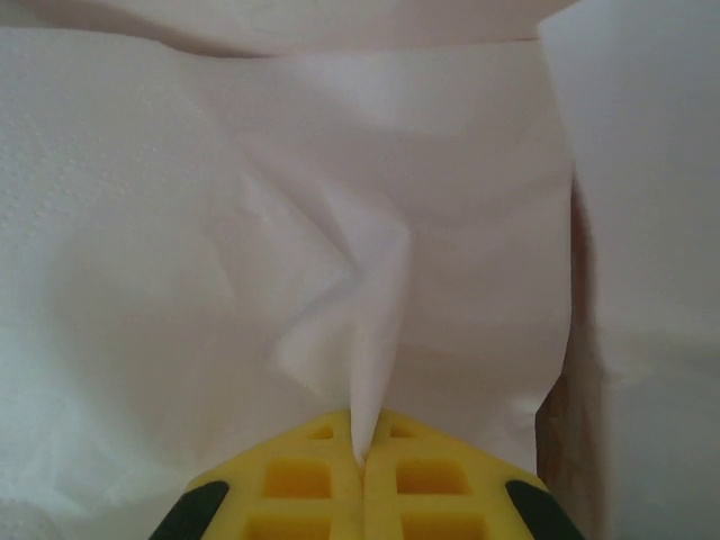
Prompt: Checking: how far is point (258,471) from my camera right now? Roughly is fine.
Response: That's 7 centimeters.

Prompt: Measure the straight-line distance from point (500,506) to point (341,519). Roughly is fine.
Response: Somewhere around 2 centimeters.

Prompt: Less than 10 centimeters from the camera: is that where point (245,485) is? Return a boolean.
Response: True

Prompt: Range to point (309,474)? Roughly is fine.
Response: I'd say 7 centimeters.

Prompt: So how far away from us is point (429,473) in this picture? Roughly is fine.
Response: 7 centimeters from the camera.

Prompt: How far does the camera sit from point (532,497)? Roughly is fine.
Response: Estimated at 6 centimeters.

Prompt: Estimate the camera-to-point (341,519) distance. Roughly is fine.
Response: Close to 6 centimeters.

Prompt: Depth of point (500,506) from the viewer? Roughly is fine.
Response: That's 6 centimeters.

